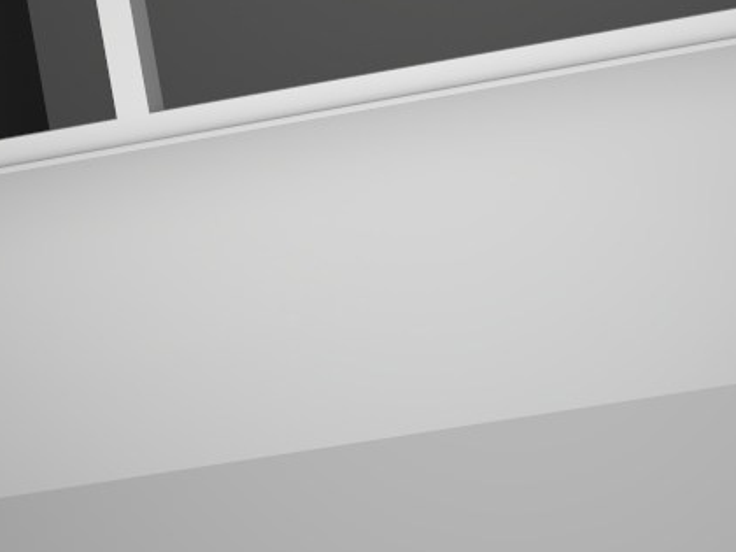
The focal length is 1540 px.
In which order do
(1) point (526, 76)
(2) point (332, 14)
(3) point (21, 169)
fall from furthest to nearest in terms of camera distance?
1. (2) point (332, 14)
2. (3) point (21, 169)
3. (1) point (526, 76)

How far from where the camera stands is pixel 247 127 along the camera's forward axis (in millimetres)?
3696

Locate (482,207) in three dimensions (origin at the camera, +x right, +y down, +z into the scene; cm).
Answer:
(29, -17, 395)

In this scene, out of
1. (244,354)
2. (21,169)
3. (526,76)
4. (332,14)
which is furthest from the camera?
(332,14)

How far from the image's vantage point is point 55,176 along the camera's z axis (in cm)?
414

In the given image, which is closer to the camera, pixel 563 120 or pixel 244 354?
pixel 563 120

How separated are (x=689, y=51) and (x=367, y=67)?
599 centimetres

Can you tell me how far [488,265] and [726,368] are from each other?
2.13ft

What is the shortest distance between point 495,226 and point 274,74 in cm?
571

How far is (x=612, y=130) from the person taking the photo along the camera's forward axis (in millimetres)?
3848

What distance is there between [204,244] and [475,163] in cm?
74

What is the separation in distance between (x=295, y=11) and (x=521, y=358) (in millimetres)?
5742

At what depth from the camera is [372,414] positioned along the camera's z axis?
4.10 m

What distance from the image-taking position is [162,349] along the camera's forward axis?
4.17 meters

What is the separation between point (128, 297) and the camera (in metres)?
4.17

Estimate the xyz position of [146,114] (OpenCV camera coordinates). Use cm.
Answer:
(-53, -38, 374)

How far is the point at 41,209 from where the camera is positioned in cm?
417

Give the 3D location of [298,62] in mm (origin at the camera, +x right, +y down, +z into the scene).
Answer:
(-431, -1288, 9442)

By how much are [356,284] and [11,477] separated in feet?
3.46

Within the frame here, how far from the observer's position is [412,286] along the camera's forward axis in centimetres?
402

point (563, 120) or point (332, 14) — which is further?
point (332, 14)

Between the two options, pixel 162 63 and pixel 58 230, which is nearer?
pixel 58 230

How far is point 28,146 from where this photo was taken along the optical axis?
3.81m
